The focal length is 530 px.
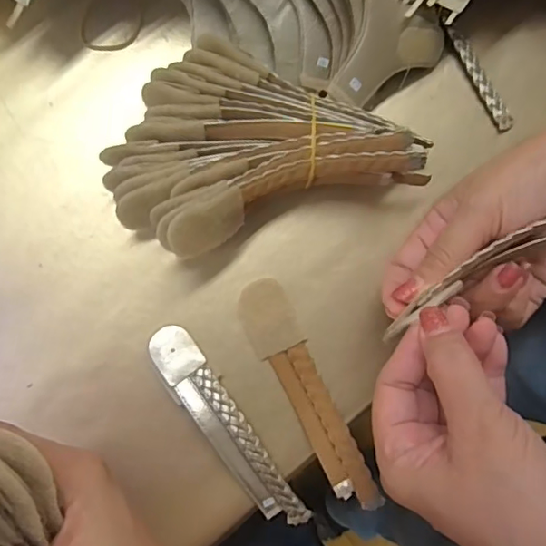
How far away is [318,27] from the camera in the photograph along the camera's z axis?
321 millimetres

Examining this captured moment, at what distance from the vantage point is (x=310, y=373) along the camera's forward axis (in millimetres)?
339

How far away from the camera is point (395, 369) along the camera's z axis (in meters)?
0.255

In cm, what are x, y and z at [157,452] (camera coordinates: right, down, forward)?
(-7.3, 11.3, 33.2)

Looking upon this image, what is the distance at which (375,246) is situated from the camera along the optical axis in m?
0.354

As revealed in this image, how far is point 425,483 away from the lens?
22.2cm

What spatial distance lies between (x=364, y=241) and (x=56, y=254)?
0.198 m

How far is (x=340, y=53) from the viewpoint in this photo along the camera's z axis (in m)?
0.328

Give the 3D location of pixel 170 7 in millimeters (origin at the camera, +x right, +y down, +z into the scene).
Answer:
(-65, -169, 336)

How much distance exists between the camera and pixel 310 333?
34.8 cm

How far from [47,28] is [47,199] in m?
0.107

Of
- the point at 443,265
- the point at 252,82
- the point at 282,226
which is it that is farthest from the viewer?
the point at 282,226

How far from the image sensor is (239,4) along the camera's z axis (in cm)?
31.5

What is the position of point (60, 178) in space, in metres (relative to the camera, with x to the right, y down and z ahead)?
(-0.133, -0.059, 0.331)

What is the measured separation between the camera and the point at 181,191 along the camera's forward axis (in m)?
0.302

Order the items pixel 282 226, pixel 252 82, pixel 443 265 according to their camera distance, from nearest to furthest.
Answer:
pixel 443 265 < pixel 252 82 < pixel 282 226

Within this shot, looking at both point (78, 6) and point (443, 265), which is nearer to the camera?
point (443, 265)

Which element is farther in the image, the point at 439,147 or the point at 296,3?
the point at 439,147

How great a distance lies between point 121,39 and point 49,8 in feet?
0.153

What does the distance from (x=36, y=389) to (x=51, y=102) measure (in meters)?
0.179

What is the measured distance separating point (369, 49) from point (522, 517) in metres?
0.260

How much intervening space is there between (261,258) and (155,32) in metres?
0.161

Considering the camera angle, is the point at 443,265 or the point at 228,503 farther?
the point at 228,503
